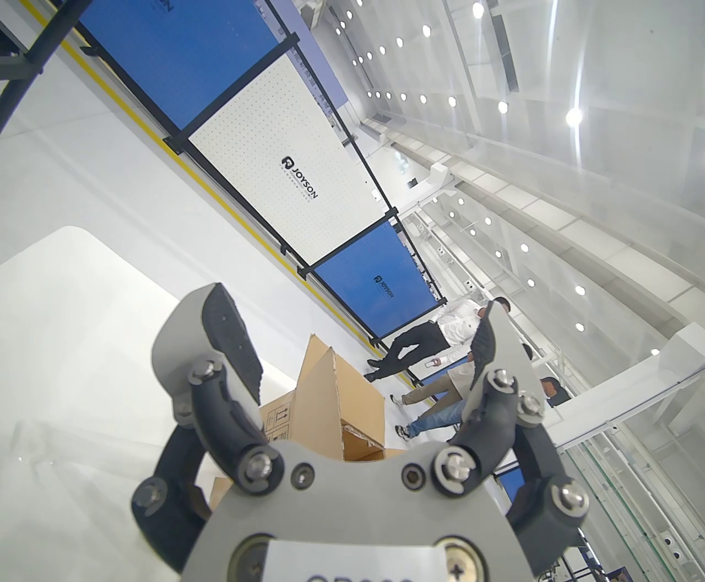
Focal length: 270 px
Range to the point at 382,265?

Maybe 294 centimetres.

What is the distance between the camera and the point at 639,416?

Approximately 464 centimetres.

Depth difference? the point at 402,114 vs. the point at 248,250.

About 440 centimetres further away.

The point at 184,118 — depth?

About 196 centimetres.

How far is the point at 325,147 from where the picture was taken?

It's 219 centimetres away.

